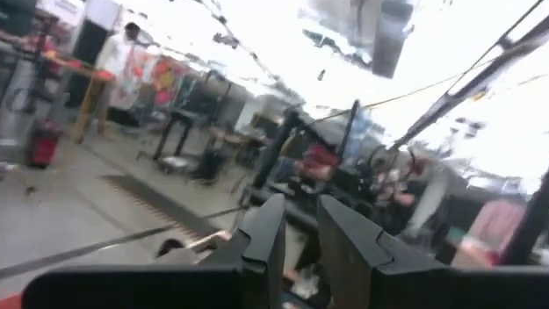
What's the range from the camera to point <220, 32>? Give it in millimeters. 3825mm
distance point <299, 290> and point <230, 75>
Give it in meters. 3.507m
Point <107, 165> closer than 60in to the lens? no
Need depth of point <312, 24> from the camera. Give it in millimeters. 3725mm
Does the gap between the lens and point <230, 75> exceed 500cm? no
